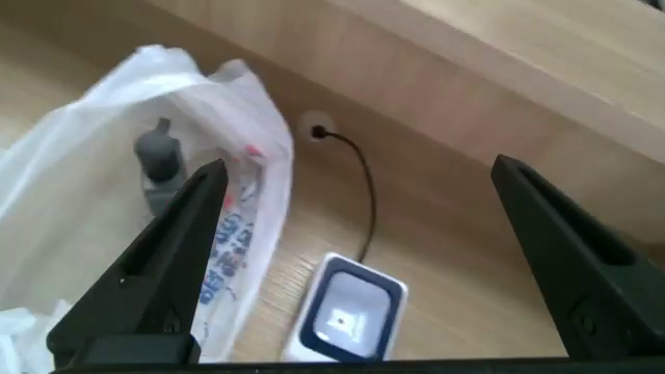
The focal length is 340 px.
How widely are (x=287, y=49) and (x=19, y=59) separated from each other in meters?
0.341

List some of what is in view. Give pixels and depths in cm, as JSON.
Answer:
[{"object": "white barcode scanner", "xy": [348, 311], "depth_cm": 32.5}, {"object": "bottle", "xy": [159, 170], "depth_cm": 31.3}, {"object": "bag", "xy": [114, 239], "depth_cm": 35.4}]

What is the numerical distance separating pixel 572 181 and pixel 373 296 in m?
0.427

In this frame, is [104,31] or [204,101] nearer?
[204,101]

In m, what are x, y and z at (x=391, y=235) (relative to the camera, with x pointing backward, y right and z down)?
(-0.448, 0.077, 0.066)

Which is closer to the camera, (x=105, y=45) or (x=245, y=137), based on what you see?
(x=245, y=137)

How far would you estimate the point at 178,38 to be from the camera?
50.1 cm

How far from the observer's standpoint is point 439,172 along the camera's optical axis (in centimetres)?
51.9

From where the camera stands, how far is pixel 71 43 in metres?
0.454

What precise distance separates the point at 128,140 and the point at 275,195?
0.654ft

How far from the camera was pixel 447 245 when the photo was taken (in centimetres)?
46.2

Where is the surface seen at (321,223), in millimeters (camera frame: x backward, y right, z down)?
(-433, -14, 49)

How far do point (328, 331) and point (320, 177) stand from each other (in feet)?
0.700

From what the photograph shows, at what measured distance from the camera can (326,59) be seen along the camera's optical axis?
50.7cm

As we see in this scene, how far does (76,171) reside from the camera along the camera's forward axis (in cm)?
37.6

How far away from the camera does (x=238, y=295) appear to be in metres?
0.296

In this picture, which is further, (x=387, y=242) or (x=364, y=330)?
(x=387, y=242)

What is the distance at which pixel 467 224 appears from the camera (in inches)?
19.20
